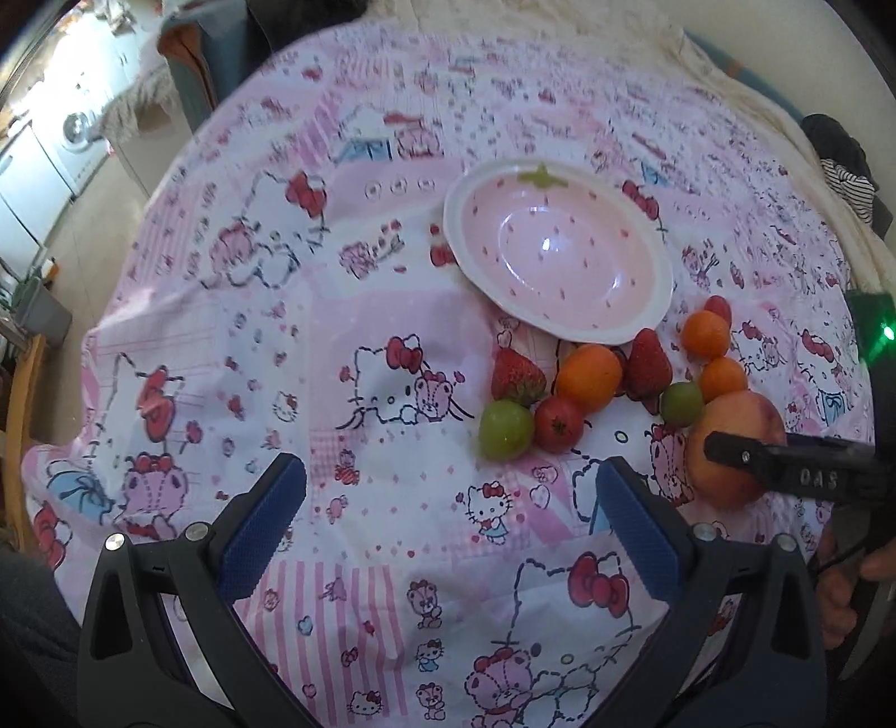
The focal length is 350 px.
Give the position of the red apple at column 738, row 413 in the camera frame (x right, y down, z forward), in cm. (18.0, 3.4, 15.7)
